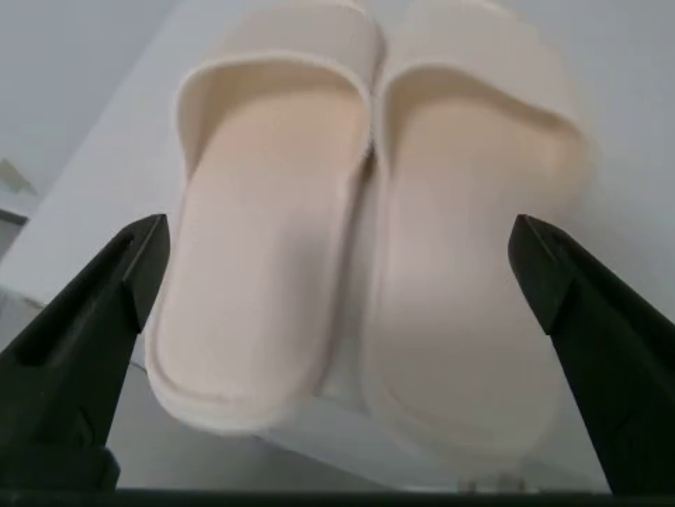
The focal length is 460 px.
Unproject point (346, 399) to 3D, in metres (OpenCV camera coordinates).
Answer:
(0.003, 0.056, 0.178)

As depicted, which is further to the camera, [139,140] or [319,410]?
[139,140]

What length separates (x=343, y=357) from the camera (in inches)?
7.33

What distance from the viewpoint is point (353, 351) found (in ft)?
0.614

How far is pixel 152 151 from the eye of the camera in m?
0.243

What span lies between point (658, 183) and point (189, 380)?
241 millimetres

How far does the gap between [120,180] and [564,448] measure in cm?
23.0

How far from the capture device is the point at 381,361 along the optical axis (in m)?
0.182

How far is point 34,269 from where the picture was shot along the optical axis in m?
0.202

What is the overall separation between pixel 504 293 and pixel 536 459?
6.3 cm

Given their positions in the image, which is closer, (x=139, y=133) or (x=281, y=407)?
(x=281, y=407)

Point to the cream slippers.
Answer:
(272,282)

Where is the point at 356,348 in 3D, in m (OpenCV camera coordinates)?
(0.007, 0.038, 0.187)

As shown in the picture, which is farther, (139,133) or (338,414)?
(139,133)

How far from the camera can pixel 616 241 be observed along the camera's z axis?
0.708 ft

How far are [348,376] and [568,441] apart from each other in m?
0.081

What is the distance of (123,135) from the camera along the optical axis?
250 mm

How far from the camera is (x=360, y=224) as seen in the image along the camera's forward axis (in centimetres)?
21.5
